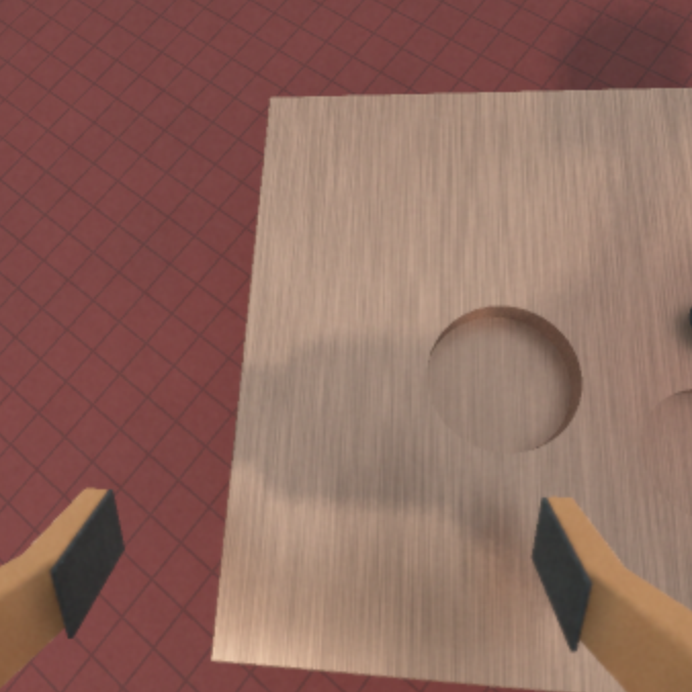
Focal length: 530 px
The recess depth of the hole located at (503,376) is 10 millimeters.
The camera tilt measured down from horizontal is 73°.
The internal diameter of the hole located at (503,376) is 44 millimeters.
